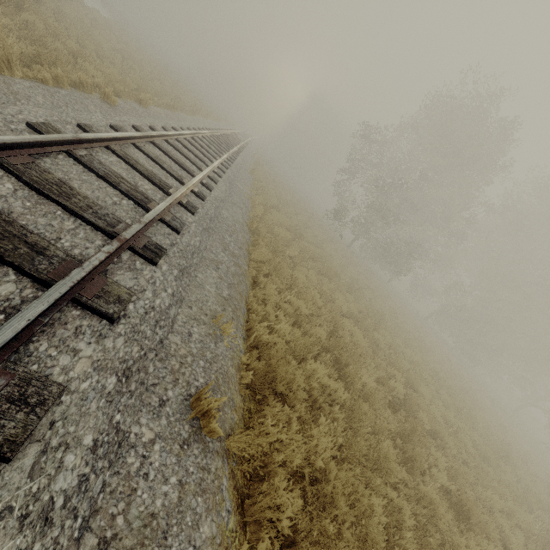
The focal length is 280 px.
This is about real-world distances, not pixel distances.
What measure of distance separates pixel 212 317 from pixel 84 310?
1771 mm

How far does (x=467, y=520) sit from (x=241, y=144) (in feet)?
84.1

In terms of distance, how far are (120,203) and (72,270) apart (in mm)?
1932

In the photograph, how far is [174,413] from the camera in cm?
256

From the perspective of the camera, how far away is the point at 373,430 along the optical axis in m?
5.79

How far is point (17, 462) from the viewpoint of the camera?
1532 mm

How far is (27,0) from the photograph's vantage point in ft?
27.7

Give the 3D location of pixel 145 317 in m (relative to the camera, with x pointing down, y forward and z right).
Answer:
(0.46, 2.95, -1.39)

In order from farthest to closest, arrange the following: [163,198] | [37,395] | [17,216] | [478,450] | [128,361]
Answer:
[478,450] > [163,198] > [17,216] > [128,361] > [37,395]

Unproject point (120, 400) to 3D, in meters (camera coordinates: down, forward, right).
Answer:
(1.02, 2.22, -1.25)

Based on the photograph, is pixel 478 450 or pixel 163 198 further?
pixel 478 450

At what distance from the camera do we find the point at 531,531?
7289mm

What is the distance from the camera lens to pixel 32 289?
2.29 meters

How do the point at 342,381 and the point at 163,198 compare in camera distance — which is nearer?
the point at 163,198

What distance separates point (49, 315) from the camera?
7.05 feet

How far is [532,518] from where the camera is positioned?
8500 millimetres

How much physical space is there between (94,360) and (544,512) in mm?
14990

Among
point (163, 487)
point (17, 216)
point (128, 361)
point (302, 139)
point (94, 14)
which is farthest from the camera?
point (302, 139)

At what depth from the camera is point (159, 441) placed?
229 cm

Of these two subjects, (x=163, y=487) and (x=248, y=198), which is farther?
(x=248, y=198)

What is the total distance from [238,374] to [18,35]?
33.5 feet
